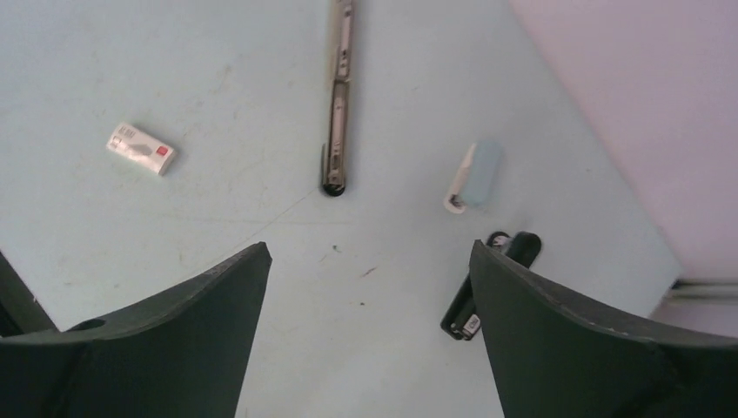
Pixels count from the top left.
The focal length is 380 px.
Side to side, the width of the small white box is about 2.9 centimeters.
